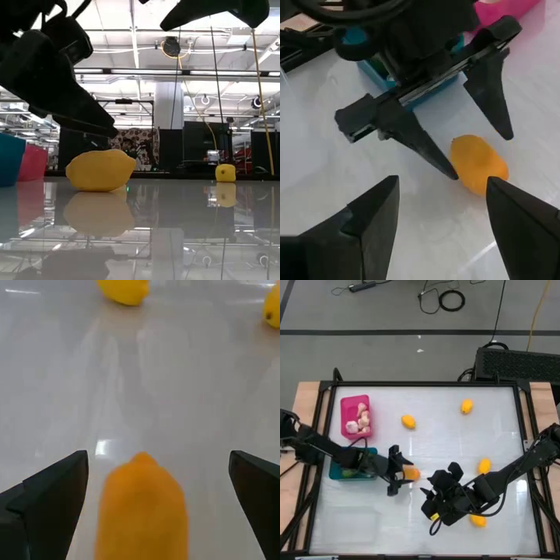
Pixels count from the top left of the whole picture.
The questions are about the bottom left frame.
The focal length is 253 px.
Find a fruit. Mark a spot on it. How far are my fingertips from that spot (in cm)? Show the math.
Where the fingertips would meet: at (159, 466), depth ≈ 11.0 cm
Fruit: at (144, 508), depth ≈ 11.6 cm
Ahead = object depth - fingertip depth = 11.6 - 11.0 = 0.6 cm
Right of the fingertips ≈ -0.7 cm
Down from the fingertips ≈ 2.0 cm
Total distance = √(ahead² + right² + down²) = √(0.6² + (-0.7)² + 2.0²) = 2.2 cm
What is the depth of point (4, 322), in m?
0.29
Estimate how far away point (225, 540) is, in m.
0.15
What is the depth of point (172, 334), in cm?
28.9
